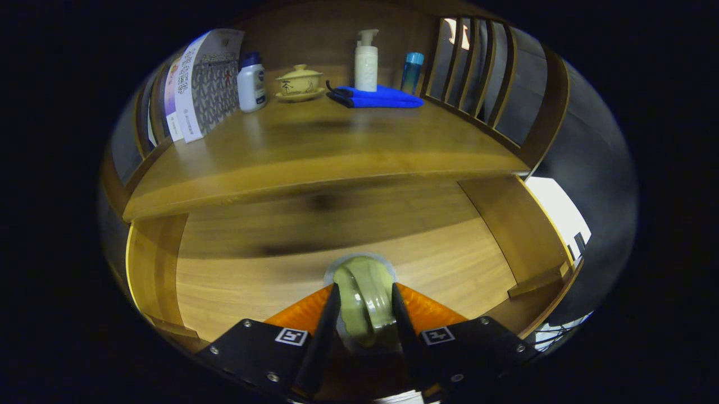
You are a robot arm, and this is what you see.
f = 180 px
The camera's distance to the open drawer seen at (247,280) comes out to seventeen centimetres.
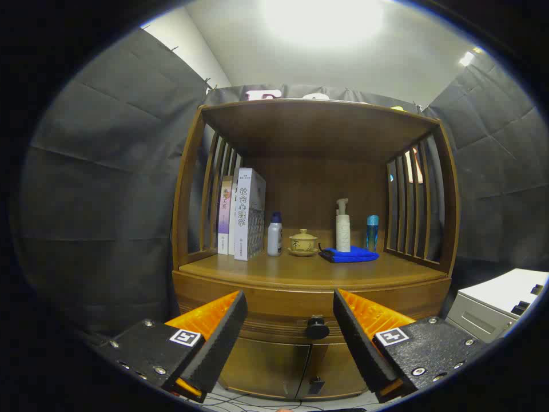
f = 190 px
The camera's distance to the drawer seen at (284,302) comes out to twenty-seven centimetres.
